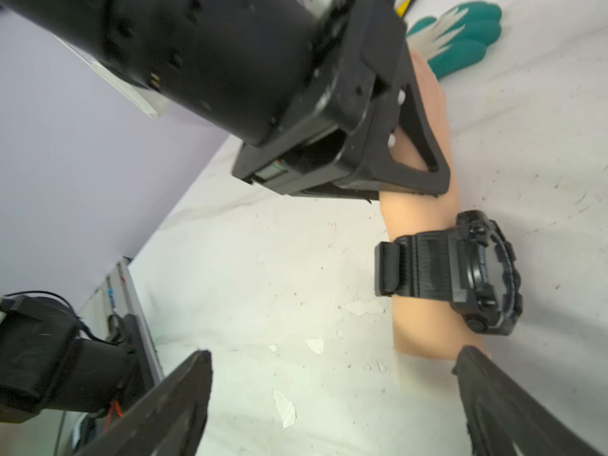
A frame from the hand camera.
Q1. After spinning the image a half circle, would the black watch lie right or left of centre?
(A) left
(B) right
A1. A

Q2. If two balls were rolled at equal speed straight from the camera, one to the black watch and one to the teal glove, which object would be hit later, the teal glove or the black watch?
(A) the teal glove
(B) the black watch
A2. A

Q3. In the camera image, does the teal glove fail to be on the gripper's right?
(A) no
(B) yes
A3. A

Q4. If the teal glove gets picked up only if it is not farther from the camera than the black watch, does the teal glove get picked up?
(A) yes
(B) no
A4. B

